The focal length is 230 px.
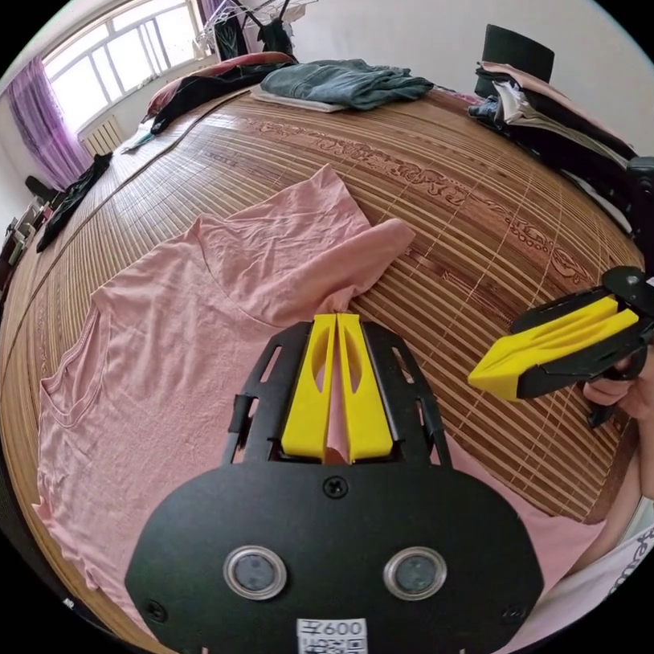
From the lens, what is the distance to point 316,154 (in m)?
0.298

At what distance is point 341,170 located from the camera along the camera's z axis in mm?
279

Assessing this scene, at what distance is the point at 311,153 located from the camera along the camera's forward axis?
30.1 centimetres

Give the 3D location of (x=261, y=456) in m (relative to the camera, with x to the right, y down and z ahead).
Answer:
(-0.020, 0.039, 0.060)

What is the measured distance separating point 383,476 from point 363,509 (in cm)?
1.0

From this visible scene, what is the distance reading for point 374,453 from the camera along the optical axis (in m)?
0.063

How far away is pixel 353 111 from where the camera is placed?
35.7 centimetres

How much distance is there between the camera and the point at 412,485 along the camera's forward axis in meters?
0.047

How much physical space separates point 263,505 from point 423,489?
0.039 m

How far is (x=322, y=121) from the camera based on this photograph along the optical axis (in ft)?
1.106

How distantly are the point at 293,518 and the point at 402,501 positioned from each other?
0.026 metres

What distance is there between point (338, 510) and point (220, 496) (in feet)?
0.096

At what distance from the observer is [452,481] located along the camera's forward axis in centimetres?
4.6

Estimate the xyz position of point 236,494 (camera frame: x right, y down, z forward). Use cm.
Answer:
(-2.3, 4.2, 4.6)

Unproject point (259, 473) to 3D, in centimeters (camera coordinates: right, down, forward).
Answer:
(-1.8, 3.8, 5.1)

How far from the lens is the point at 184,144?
0.419 meters
